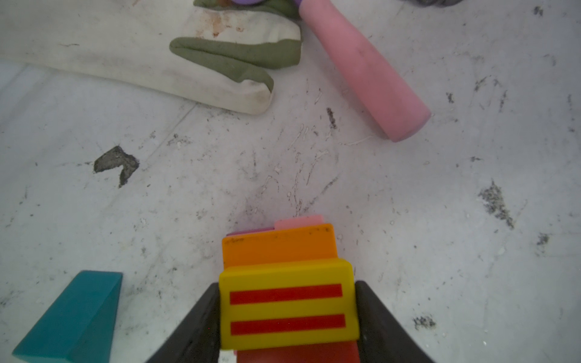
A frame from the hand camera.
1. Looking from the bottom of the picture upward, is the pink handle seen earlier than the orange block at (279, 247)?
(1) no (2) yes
(1)
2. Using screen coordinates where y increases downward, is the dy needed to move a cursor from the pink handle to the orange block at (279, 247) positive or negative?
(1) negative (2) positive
(2)
